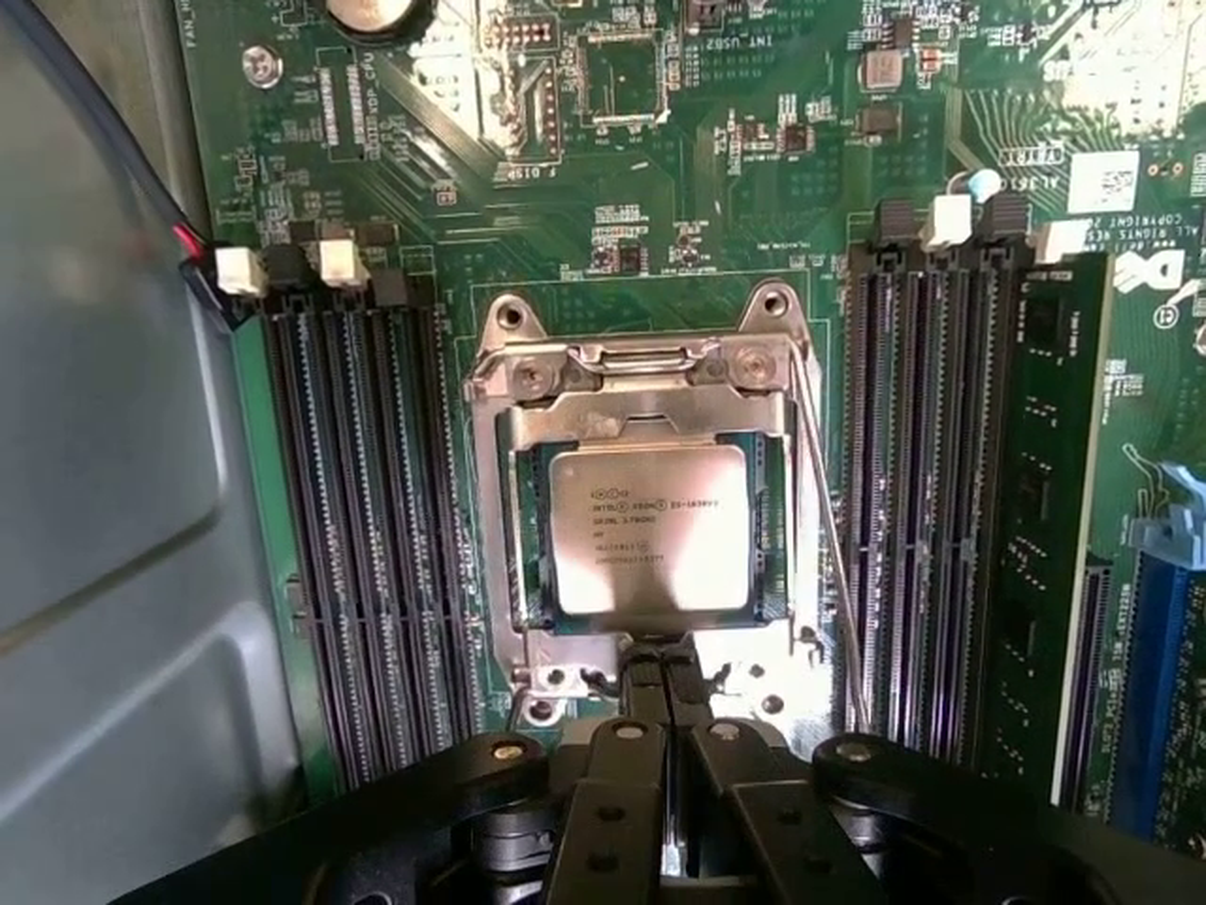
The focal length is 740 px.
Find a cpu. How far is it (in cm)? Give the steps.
Pixel: (652, 532)
Opposite edges: (551, 535), (751, 526)
Size in pixels = √((751 − 551)² + (535 − 526)²) = 200 px
Physical size ≈ 4.3 cm
Distance from the camera = focal length × physical size / size in pixels = 740 × 4.3 / 200 = 15.9 cm
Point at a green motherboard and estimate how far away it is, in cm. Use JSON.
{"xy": [754, 225], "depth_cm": 15.3}
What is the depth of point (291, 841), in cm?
7.9
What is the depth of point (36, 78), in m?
0.115
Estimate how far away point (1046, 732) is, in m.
0.148
